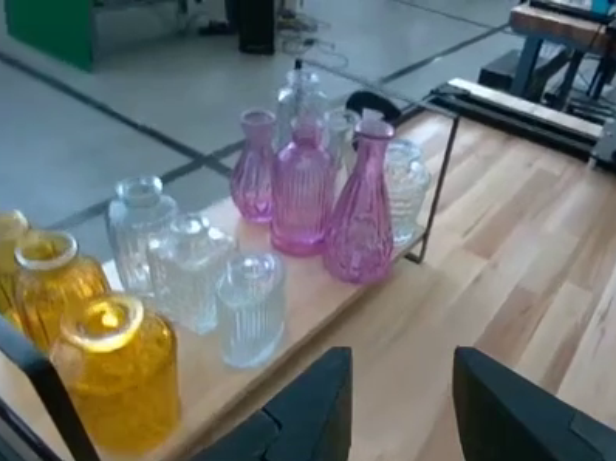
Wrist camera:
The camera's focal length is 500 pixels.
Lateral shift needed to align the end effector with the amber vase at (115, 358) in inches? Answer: Left: 6.1 inches.
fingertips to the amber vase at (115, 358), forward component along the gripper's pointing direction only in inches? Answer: Approx. 6.2 inches.
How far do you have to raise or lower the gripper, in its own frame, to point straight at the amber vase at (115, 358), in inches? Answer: Down: 3.3 inches.
